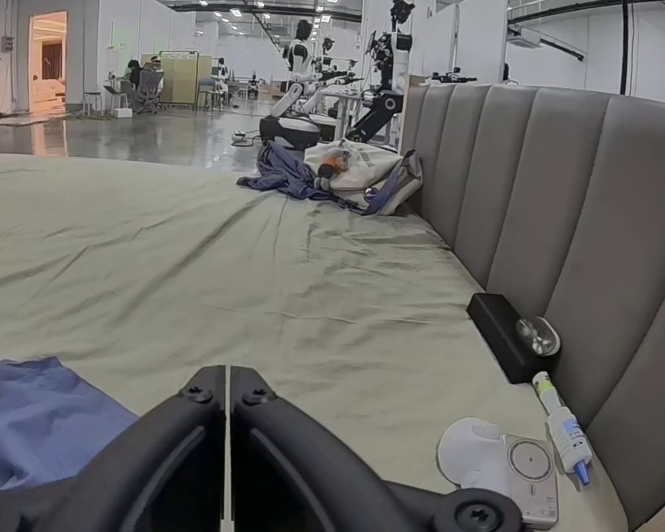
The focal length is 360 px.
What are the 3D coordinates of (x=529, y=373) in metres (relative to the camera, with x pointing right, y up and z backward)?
(0.255, -0.137, -0.416)

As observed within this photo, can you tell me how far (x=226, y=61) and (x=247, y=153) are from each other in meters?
4.116

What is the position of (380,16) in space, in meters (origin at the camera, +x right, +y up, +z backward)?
(1.065, 4.018, -5.065)

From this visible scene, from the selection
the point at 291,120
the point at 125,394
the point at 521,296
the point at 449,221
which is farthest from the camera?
the point at 291,120

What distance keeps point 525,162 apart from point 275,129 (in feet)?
12.577

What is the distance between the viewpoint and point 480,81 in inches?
97.81

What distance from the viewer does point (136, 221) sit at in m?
0.626

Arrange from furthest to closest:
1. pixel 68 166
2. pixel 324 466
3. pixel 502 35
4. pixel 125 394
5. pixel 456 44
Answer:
pixel 456 44
pixel 502 35
pixel 68 166
pixel 125 394
pixel 324 466

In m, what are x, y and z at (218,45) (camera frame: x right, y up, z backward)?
(-2.155, 4.608, -6.307)

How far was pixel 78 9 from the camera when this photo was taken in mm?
4507

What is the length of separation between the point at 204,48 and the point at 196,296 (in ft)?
25.488

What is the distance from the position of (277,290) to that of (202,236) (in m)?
0.209

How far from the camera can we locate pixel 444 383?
0.405m

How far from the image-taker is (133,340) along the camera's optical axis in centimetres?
35.6

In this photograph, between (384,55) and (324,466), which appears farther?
(384,55)

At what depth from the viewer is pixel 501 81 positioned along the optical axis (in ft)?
7.279

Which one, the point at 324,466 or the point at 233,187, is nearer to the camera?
the point at 324,466

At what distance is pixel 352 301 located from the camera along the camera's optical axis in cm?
52.5

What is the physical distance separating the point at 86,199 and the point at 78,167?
1.169 ft

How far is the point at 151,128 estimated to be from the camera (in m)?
4.654

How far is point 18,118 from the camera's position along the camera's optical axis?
4.322 metres

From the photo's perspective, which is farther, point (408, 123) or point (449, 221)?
point (408, 123)

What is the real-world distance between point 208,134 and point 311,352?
16.130 ft
